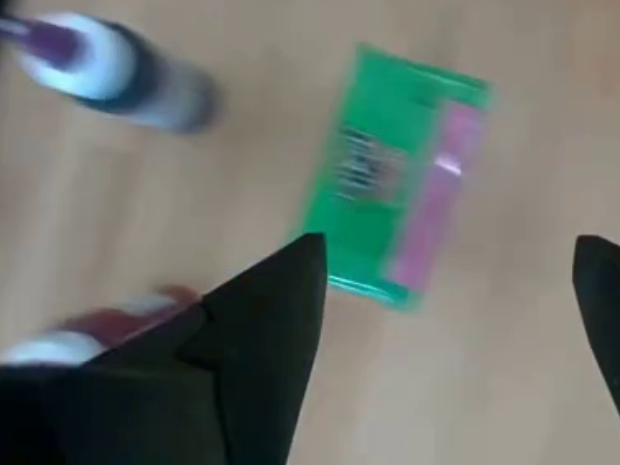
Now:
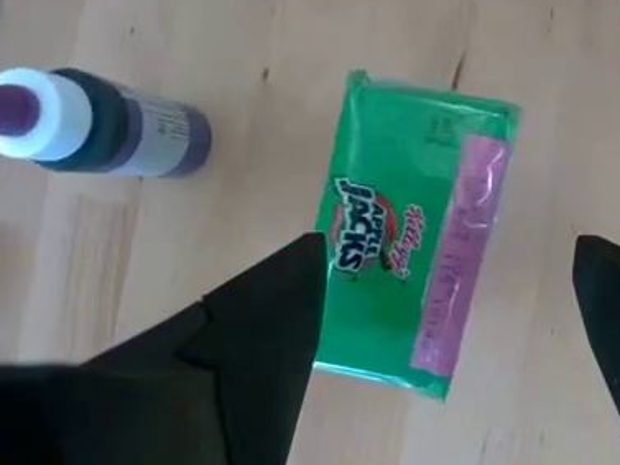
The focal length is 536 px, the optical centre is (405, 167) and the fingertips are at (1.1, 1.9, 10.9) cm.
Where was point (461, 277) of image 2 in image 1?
[435, 211]
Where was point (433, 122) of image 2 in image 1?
[422, 87]
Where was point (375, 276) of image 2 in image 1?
[367, 205]
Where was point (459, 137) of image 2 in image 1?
[442, 101]
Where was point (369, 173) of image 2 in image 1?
[369, 122]
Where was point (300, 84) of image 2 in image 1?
[304, 60]
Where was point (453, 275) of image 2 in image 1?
[428, 209]
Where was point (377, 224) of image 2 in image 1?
[372, 163]
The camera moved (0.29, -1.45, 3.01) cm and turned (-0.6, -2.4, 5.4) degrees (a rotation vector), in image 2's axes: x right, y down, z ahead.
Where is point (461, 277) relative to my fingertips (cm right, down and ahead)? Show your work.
In image 1: (435, 211)
Lens distortion: small
With the camera's turn undone = (435, 211) rotated by (0.6, 2.4, -5.4) degrees = (461, 201)
Parallax in y = 201 - 277 = -76 px
Pixels from centre = 201 - 167 = 34 px
Depth = (focal length × move down - pixels from centre × move ahead) / parallax = (536 × (-1.45) - 34 × 3.01) / (-76) = (-777.2 - 102.34) / (-76) = -879.54 / (-76) = 11.6 cm
Right of the camera = (x - centre x) × depth / focal length = (461 - 405) × 11.6 / 536 = 1.2 cm
Down from the camera = (y - centre y) × depth / focal length = (277 - 167) × 11.6 / 536 = 2.4 cm
From the fingertips = (right, down, depth) - fingertips = (1.2, 2.4, 11.6) - (1.1, 1.9, 10.9) = (0.1, 0.5, 0.7) cm
Between the fingers? yes
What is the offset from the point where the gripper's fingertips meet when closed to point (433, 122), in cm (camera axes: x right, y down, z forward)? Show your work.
In image 1: (422, 87)
Lens distortion: small
With the camera's turn undone = (422, 87) rotated by (0.6, 2.4, -5.4) degrees = (437, 79)
Parallax in y = 79 - 122 = -43 px
Pixels from centre = 79 - 167 = -88 px
Depth = (focal length × move down - pixels from centre × move ahead) / parallax = (536 × (-1.45) - (-88) × 3.01) / (-43) = (-777.2 - (-264.88)) / (-43) = -512.32 / (-43) = 11.9 cm
Right of the camera = (x - centre x) × depth / focal length = (433 - 405) × 11.9 / 536 = 0.6 cm
Down from the camera = (y - centre y) × depth / focal length = (122 - 167) × 11.9 / 536 = -1.0 cm
From the fingertips = (right, down, depth) - fingertips = (0.6, -1.0, 11.9) - (1.1, 1.9, 10.9) = (-0.5, -2.9, 1.0) cm
Between the fingers? no
